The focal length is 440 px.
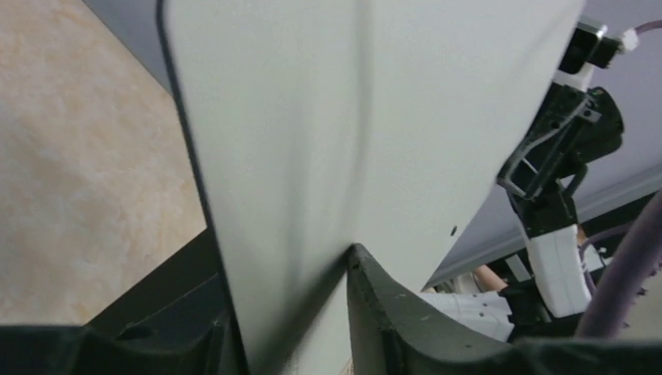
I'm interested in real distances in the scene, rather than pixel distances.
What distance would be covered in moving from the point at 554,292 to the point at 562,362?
0.65m

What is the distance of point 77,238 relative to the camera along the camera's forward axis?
45.5 cm

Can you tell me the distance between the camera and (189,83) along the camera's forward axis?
6.4cm

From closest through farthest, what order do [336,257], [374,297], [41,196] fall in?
1. [374,297]
2. [336,257]
3. [41,196]

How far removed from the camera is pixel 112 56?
660 mm

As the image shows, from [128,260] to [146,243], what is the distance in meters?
0.04

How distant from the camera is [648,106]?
76.2 cm

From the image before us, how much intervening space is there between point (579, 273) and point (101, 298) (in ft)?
1.93

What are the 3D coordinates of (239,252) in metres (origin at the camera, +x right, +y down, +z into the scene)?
(-0.019, 0.013, 0.088)

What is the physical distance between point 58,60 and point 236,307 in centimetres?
61.6

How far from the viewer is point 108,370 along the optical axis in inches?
1.42

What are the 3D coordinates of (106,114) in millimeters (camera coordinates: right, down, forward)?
(-314, -103, 588)

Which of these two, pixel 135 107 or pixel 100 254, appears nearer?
pixel 100 254

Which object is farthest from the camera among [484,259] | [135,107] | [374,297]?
[484,259]

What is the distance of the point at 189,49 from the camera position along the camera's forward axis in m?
0.06

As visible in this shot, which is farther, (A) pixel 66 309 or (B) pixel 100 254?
(B) pixel 100 254

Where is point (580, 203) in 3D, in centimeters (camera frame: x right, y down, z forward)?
(47.0, 3.1, 84.8)

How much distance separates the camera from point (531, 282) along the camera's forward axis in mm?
678

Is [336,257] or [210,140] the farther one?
[336,257]

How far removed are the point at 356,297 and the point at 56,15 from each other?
69.1 centimetres

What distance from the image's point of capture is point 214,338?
68 millimetres

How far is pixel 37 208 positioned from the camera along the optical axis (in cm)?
43.2

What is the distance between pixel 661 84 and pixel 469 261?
438mm
